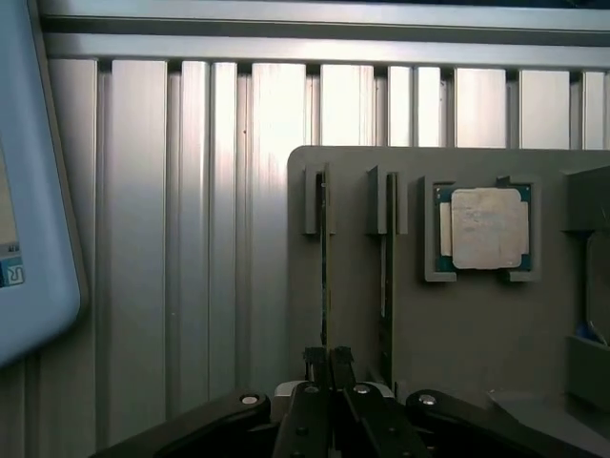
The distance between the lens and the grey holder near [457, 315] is 211 mm.
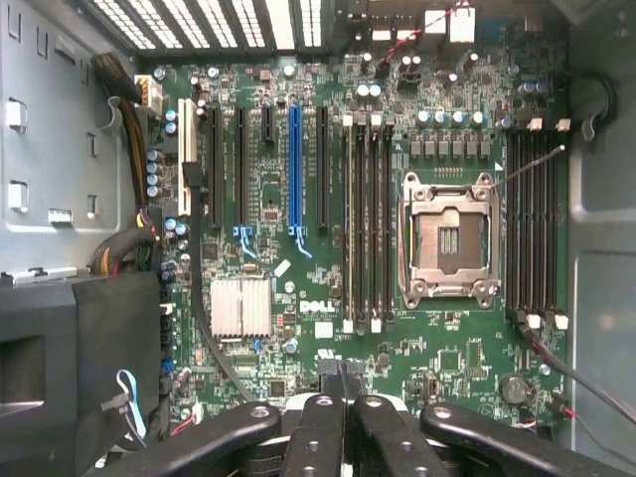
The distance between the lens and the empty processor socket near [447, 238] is 295 mm.
